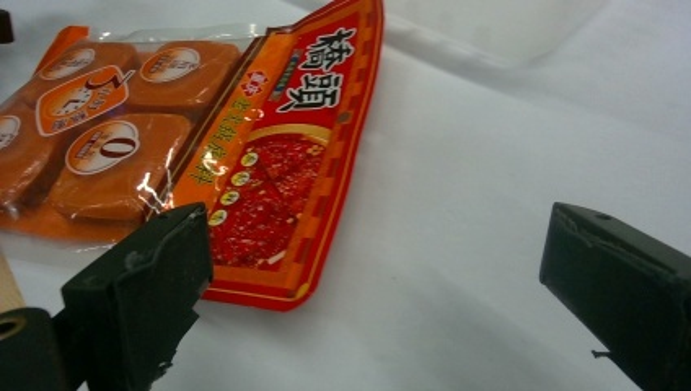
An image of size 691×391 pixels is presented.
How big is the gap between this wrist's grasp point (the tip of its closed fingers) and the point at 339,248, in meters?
0.047

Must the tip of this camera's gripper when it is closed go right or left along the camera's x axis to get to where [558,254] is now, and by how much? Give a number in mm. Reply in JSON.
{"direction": "right", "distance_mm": 42}

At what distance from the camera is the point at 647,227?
14.1 cm

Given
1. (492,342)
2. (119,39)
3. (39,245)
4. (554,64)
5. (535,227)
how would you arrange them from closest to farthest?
1. (492,342)
2. (535,227)
3. (39,245)
4. (554,64)
5. (119,39)

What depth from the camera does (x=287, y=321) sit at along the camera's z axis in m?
0.139

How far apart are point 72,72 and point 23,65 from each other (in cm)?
11.3

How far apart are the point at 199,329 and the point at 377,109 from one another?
0.461 ft

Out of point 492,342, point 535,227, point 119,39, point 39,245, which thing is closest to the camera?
point 492,342

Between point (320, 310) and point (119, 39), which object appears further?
point (119, 39)

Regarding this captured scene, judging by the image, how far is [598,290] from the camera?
0.242 feet

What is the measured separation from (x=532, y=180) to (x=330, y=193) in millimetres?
92

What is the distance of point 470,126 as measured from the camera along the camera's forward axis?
0.184m

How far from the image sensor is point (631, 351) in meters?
0.068

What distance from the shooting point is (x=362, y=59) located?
0.186m

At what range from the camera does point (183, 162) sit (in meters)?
0.169

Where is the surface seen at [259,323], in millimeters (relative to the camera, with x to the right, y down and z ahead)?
(-34, 51, 141)

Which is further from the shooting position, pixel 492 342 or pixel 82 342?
pixel 492 342

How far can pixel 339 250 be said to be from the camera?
154mm

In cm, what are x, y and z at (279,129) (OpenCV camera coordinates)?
(-3.2, -3.3, 17.6)

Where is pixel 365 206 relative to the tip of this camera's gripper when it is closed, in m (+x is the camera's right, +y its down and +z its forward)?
(0.001, -0.001, 0.053)

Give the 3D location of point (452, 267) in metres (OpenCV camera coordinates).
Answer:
(0.043, 0.029, 0.143)

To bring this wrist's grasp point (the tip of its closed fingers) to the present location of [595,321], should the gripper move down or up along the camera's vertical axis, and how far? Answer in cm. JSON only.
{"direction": "down", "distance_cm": 2.1}

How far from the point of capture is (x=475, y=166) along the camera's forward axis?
169 millimetres

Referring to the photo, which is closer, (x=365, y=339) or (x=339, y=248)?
(x=365, y=339)

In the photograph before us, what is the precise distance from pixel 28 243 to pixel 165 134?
0.086m

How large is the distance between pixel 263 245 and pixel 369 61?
0.108 metres

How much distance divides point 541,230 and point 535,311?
3.5 cm
